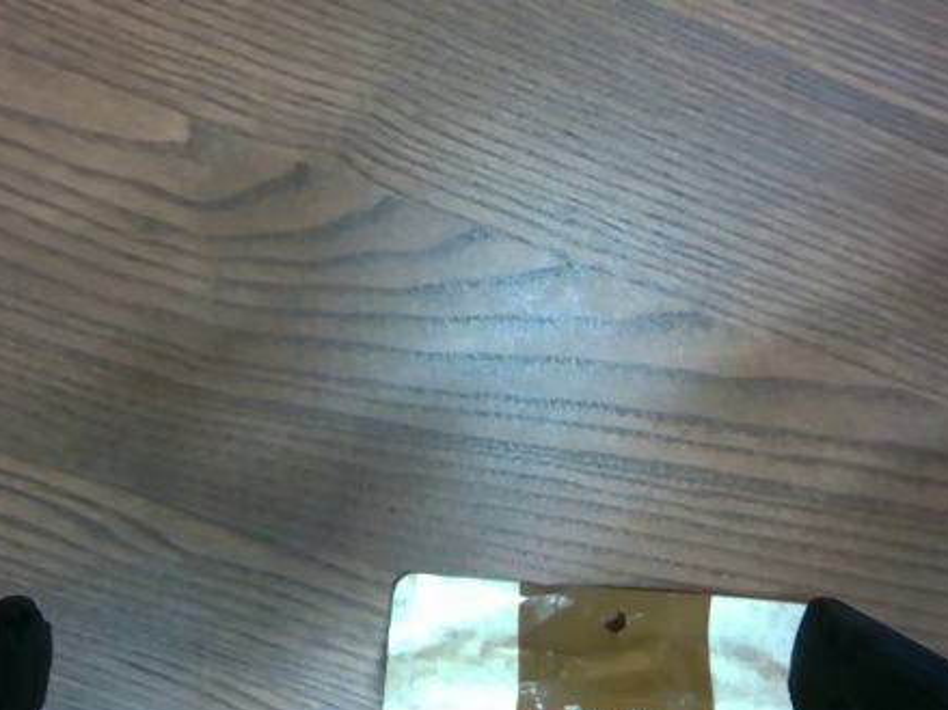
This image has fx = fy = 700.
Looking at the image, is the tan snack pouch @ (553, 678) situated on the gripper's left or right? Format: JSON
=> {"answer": "right"}
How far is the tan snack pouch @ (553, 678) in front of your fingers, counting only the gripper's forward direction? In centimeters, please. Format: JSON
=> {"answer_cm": 11.1}
